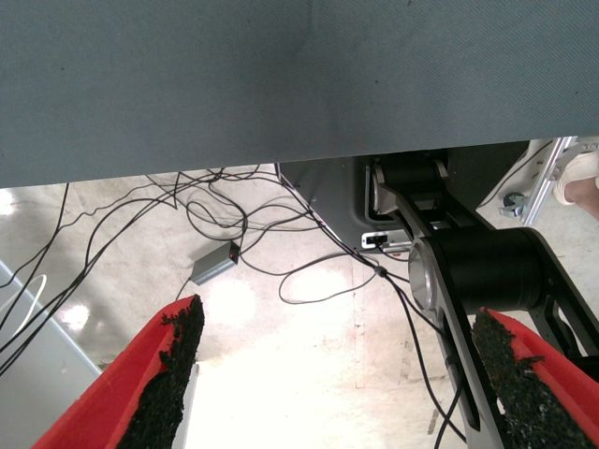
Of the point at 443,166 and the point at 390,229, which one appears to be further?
the point at 390,229

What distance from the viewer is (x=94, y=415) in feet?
0.19

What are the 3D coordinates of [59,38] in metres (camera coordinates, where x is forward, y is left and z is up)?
(0.169, 0.115, 0.089)

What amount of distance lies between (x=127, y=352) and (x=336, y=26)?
0.542 ft

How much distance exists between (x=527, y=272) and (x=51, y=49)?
536mm

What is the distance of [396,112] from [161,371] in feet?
0.58

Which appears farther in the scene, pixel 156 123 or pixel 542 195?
pixel 542 195

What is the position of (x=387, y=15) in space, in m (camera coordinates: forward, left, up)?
(0.170, -0.038, 0.101)

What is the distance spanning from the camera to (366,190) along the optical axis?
912 millimetres

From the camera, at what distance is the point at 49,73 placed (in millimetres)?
178

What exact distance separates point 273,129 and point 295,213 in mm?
1141

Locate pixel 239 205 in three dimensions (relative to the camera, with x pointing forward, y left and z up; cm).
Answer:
(131.1, 24.0, 8.3)

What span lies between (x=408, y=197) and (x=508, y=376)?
672mm

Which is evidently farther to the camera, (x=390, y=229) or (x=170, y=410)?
(x=390, y=229)

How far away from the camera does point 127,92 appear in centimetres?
18.6

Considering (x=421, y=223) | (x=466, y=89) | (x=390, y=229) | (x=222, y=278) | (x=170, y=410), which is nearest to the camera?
(x=170, y=410)

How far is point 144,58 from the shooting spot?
17.6cm

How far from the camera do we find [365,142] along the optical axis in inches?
8.35

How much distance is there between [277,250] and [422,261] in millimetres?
977

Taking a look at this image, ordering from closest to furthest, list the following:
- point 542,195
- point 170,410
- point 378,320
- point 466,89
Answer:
1. point 170,410
2. point 466,89
3. point 542,195
4. point 378,320

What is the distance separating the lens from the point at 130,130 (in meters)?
0.20

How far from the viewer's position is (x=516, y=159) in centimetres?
91.5

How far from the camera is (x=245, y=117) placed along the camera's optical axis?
0.20 meters
